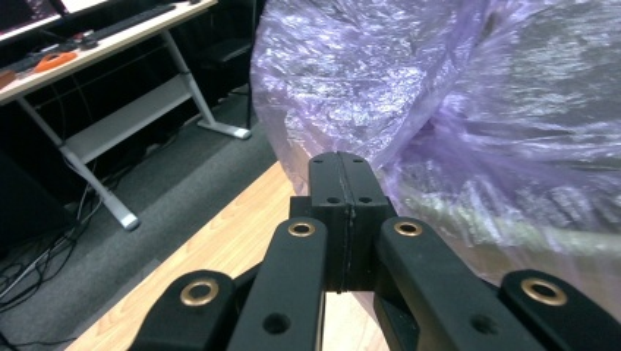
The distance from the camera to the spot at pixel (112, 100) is 69.0in.
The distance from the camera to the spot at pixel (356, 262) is 3.5in.
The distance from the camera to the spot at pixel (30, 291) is 53.2in.
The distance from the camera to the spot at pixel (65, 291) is 51.5in.
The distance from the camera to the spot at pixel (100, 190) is 64.4in.
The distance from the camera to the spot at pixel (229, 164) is 68.2in.
